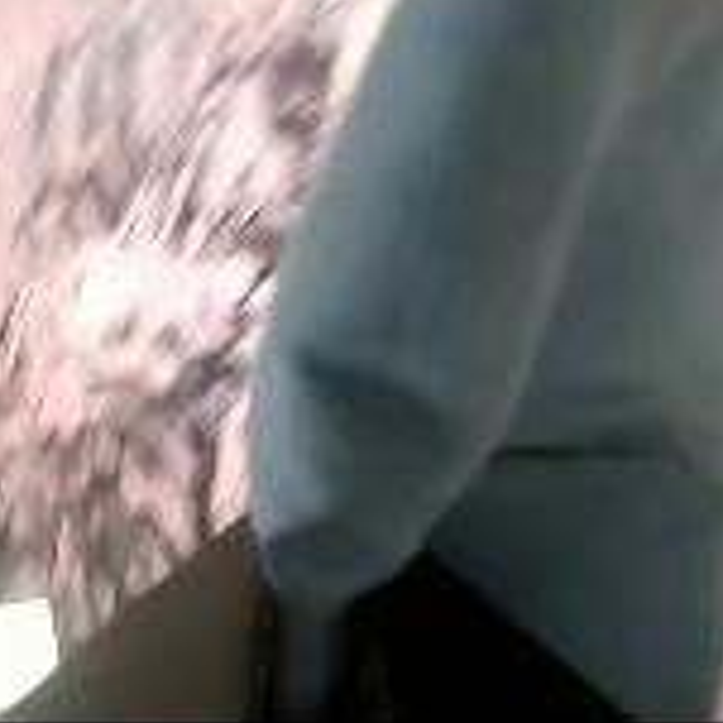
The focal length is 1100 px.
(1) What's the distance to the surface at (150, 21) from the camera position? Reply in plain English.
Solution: Along the camera's viewing axis, the surface at (150, 21) is 62.9cm out.
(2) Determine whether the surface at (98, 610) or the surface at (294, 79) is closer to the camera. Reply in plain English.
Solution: Weighing the surface at (98, 610) against the surface at (294, 79) for camera distance, the nearer is the surface at (294, 79).
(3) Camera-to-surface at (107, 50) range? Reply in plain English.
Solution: The z-distance from the camera to the surface at (107, 50) is 65.2cm.
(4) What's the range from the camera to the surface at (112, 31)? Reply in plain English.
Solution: By my estimate, the surface at (112, 31) is 64.7cm from the camera.
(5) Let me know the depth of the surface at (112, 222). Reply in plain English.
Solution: The distance from the camera to the surface at (112, 222) comes out to 66.2cm.
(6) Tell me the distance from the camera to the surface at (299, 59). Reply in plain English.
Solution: In camera coordinates, the surface at (299, 59) has a depth of 56.6cm.
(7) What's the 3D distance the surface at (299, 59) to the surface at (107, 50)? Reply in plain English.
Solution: The surface at (299, 59) and the surface at (107, 50) are 15.1cm apart.
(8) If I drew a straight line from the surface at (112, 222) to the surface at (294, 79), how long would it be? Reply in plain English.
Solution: The Euclidean distance from the surface at (112, 222) to the surface at (294, 79) measures 16.1cm.
